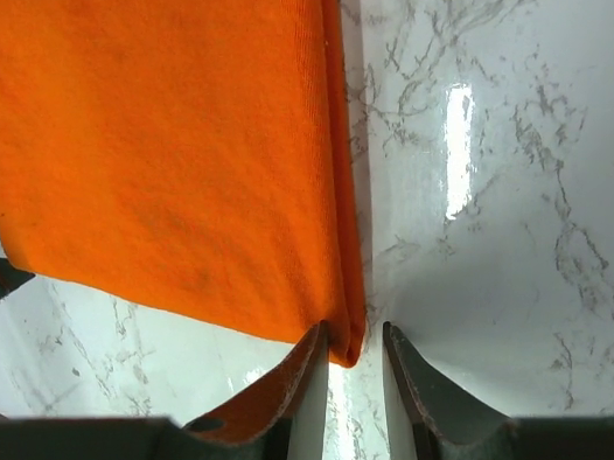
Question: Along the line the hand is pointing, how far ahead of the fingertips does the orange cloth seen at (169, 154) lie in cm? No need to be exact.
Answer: 5 centimetres

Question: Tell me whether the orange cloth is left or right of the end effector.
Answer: left

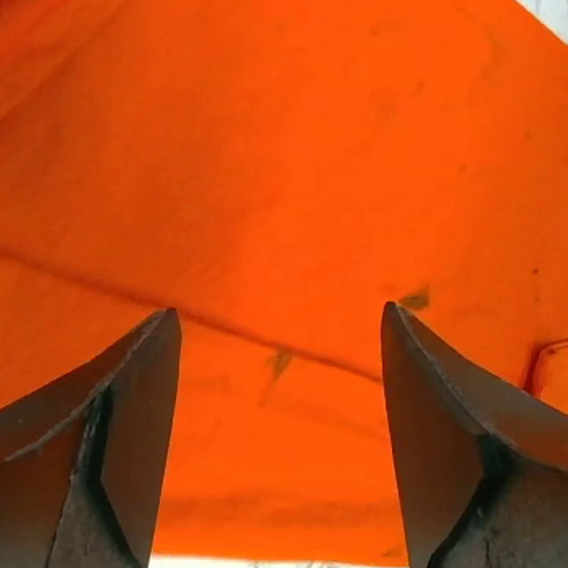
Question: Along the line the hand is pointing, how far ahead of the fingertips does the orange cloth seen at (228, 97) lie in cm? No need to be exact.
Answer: 14 centimetres

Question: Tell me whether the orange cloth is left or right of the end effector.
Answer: left

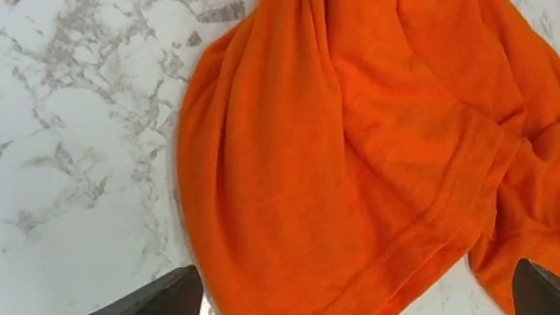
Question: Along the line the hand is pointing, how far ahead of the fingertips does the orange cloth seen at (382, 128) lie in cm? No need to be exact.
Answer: 13 centimetres

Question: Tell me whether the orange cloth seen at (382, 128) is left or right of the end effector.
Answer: right

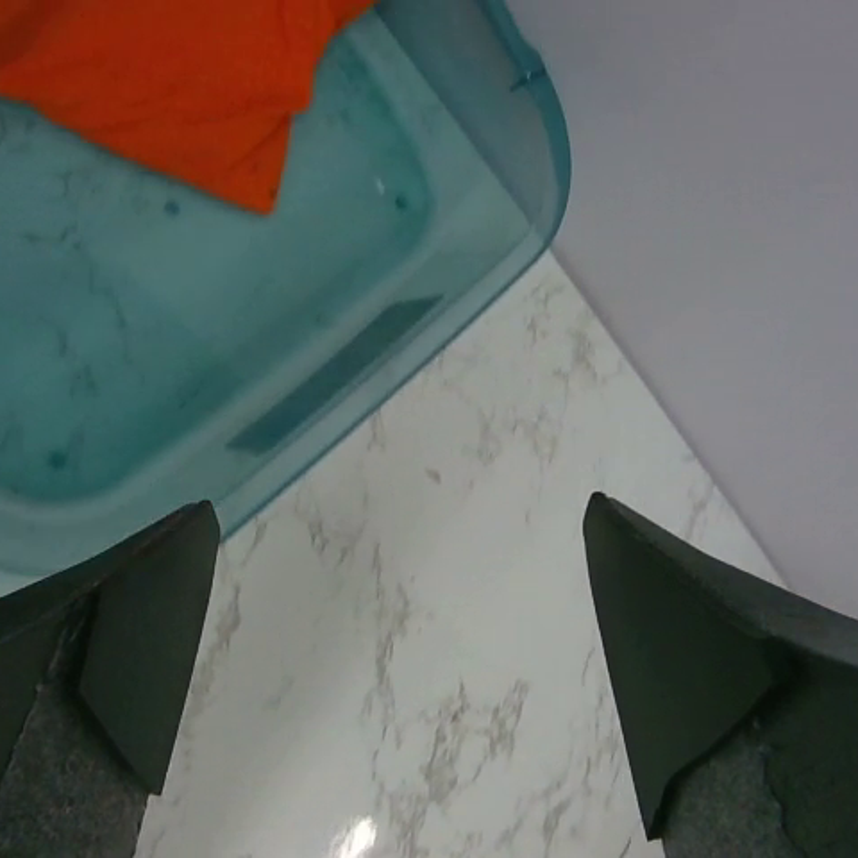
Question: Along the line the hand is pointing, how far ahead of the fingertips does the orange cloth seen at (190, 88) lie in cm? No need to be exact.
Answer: 26 centimetres

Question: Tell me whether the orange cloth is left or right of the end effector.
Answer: left

